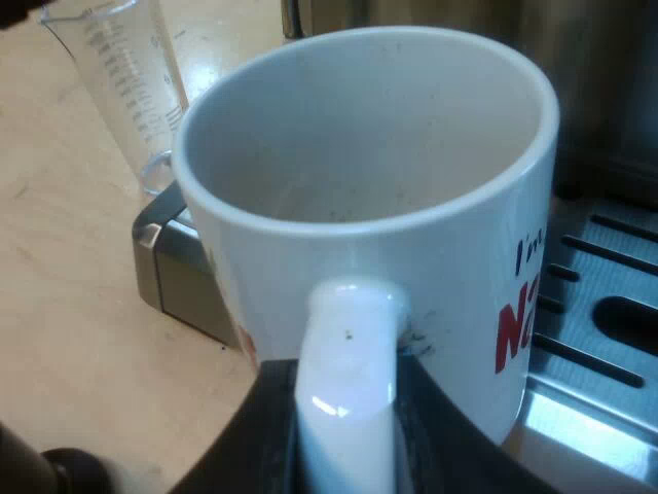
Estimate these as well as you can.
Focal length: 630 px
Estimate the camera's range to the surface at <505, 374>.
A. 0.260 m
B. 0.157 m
B.
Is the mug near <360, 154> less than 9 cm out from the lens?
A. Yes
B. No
B.
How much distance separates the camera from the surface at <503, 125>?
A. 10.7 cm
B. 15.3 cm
B.
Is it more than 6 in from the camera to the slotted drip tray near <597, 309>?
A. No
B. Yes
B.
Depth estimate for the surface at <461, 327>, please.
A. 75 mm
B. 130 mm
B.
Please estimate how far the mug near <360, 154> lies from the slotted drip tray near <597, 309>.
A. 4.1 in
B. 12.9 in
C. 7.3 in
A.
